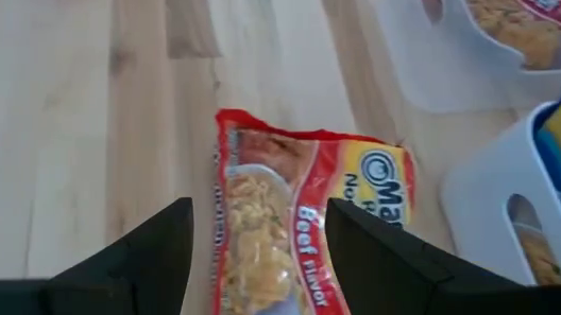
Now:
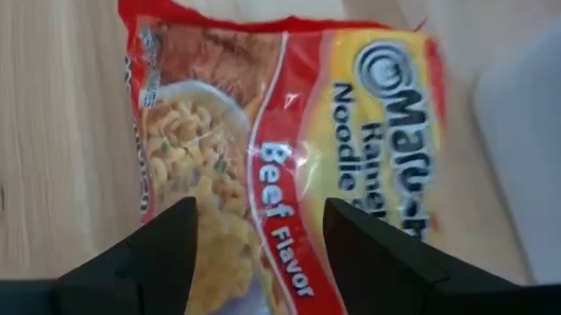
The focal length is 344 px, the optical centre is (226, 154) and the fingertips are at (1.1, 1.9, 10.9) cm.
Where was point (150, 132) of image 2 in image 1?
[232, 193]
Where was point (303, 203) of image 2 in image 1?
[322, 246]
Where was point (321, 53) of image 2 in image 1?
[338, 154]
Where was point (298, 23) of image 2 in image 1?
[325, 135]
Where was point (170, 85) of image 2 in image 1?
[244, 165]
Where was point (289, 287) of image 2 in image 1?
[312, 299]
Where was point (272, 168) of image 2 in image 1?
[305, 222]
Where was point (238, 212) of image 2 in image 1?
[283, 248]
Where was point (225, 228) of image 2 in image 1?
[275, 257]
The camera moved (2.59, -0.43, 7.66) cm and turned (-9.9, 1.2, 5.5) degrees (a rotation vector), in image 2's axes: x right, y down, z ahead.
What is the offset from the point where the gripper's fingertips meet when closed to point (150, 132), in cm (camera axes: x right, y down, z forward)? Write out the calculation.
Same point in image 1: (232, 193)
Lens distortion: small
Corrected for the turn = (232, 193) rotated by (9.9, -1.2, -5.5) degrees = (226, 133)
Disparity in x = 226 - 150 = 76 px
Pixels from centre = 226 - 226 = 0 px
Depth = (focal length · move right - pixels from centre · move ahead) / disparity = (344 · 2.59 - 0 · 7.66) / 76 = (890.96 - 0) / 76 = 890.96 / 76 = 11.7 cm
Right of the camera = (x - centre x) · depth / focal length = (150 - 226) · 11.7 / 344 = -2.6 cm
Down from the camera = (y - centre y) · depth / focal length = (132 - 154) · 11.7 / 344 = -0.7 cm
From the fingertips = (right, down, depth) - fingertips = (-2.6, -0.7, 11.7) - (1.1, 1.9, 10.9) = (-3.7, -2.6, 0.8) cm
Between the fingers? no
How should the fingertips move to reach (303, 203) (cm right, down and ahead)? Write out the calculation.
Same point in image 1: (322, 246)
Lens distortion: small
Corrected for the turn = (322, 246) rotated by (9.9, -1.2, -5.5) degrees = (317, 175)
Disparity in y = 175 - 203 = -28 px
Pixels from centre = 175 - 154 = 21 px
Depth = (focal length · move down - pixels from centre · move ahead) / disparity = (344 · (-0.43) - 21 · 7.66) / (-28) = (-147.92 - 160.86) / (-28) = -308.78 / (-28) = 11.0 cm
Right of the camera = (x - centre x) · depth / focal length = (303 - 226) · 11.0 / 344 = 2.5 cm
Down from the camera = (y - centre y) · depth / focal length = (203 - 154) · 11.0 / 344 = 1.6 cm
From the fingertips = (right, down, depth) - fingertips = (2.5, 1.6, 11.0) - (1.1, 1.9, 10.9) = (1.4, -0.3, 0.1) cm
Between the fingers? yes
